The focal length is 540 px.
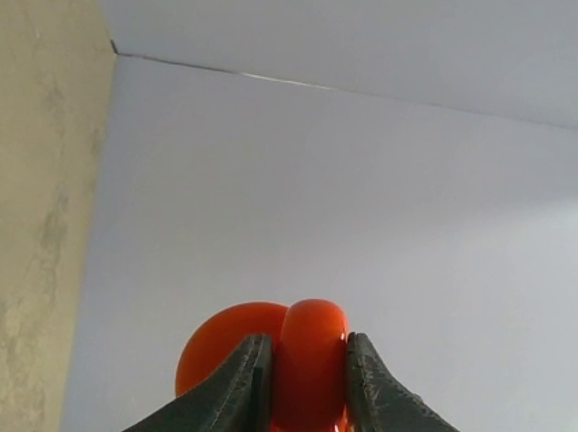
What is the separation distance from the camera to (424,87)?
869 millimetres

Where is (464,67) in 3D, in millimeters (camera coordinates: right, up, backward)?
(264, 222, -797)

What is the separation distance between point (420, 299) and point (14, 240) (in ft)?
1.924

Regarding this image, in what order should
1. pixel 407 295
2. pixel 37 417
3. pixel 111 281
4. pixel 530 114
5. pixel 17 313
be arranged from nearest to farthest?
1. pixel 17 313
2. pixel 37 417
3. pixel 111 281
4. pixel 407 295
5. pixel 530 114

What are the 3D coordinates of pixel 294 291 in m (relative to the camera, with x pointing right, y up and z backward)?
(0.009, -0.115, -0.811)

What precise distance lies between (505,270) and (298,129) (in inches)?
16.76

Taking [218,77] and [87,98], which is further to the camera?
[218,77]

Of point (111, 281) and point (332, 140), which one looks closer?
point (111, 281)

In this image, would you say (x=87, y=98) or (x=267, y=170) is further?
(x=267, y=170)

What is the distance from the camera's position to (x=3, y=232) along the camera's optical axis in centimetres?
47.3

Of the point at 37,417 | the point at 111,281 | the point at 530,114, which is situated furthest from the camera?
the point at 530,114

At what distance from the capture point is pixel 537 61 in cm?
75.9

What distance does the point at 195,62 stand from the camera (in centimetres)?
86.8

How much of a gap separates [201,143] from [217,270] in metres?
0.200

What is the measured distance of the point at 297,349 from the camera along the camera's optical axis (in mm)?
135

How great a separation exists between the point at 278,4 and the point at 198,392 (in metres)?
0.684

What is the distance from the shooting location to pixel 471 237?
88.7 centimetres

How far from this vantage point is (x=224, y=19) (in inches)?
29.60

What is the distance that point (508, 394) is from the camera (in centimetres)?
83.8

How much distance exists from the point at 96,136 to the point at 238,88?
239 millimetres

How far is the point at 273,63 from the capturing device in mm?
849

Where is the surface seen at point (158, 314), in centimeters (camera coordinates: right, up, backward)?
(-18.5, -14.2, -77.3)

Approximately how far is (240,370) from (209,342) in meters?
0.058
